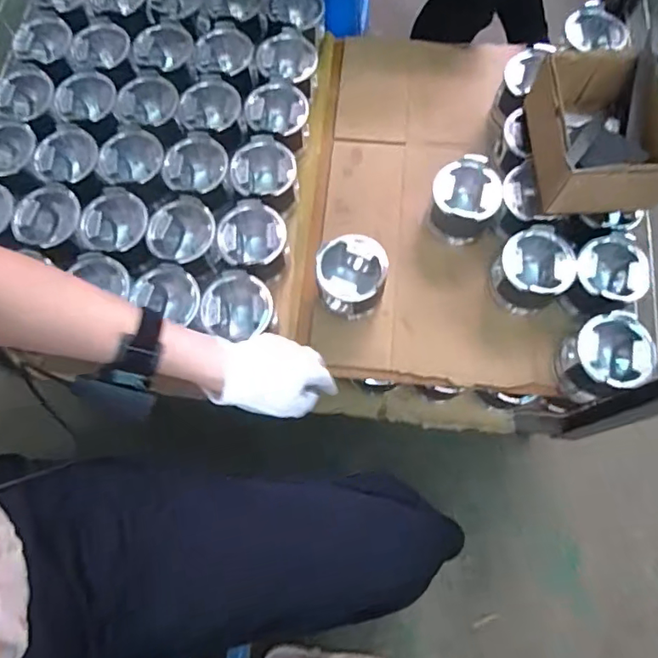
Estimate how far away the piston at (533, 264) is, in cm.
76.6
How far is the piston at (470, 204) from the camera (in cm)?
80.4
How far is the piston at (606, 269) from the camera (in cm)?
76.0
